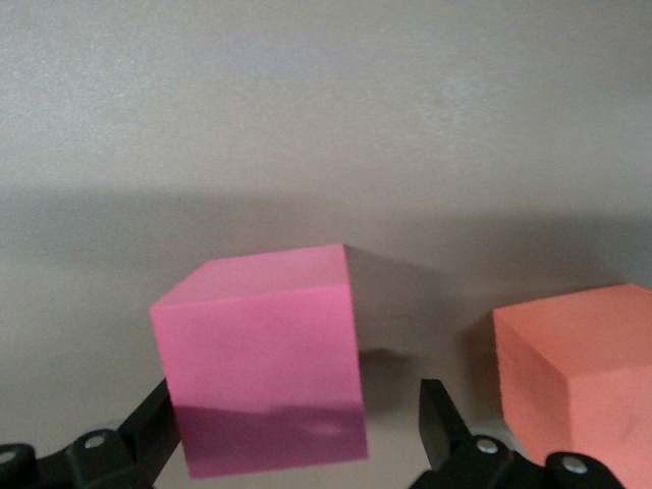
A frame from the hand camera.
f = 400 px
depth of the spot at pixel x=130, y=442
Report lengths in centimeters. Somewhere near 11.2 cm.
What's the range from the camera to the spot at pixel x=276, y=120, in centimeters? I'd estimate 15.6 cm.
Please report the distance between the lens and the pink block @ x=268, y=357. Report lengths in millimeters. 115 mm.
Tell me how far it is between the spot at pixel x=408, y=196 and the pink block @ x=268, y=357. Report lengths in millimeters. That's roughly 88 mm.
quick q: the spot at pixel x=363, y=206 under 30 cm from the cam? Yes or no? Yes.
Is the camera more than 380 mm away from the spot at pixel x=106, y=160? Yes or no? No.
